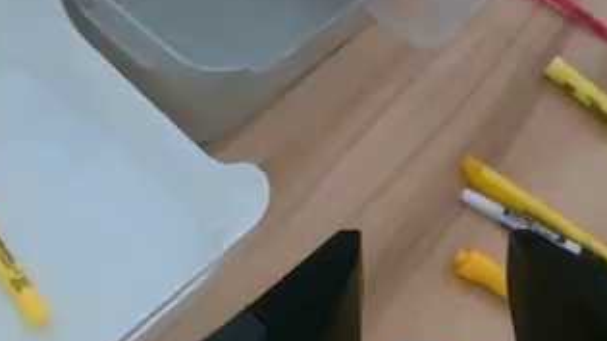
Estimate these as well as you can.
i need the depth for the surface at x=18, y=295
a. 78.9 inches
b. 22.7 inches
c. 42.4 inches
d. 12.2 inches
d
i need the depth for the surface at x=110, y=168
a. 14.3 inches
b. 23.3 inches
a
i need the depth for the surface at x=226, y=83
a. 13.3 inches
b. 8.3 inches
a
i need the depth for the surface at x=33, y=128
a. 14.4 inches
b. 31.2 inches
a
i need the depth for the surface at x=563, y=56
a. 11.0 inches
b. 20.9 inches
b
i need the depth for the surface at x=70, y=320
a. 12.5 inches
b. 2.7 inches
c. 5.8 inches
a
